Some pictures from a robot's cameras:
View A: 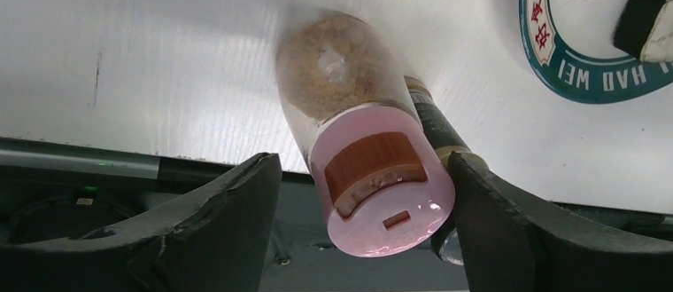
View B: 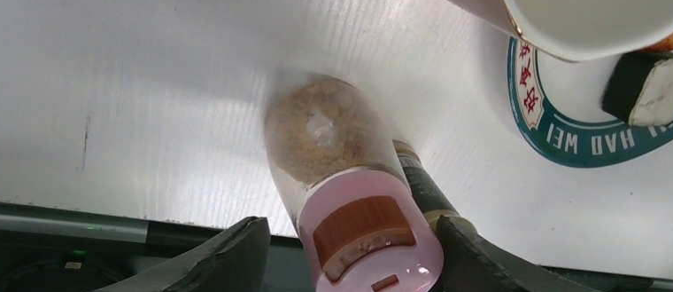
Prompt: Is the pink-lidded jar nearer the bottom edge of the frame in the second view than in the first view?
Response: yes

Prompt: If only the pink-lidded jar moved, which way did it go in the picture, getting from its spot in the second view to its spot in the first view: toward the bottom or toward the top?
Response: toward the top

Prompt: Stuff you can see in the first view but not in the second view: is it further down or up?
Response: down

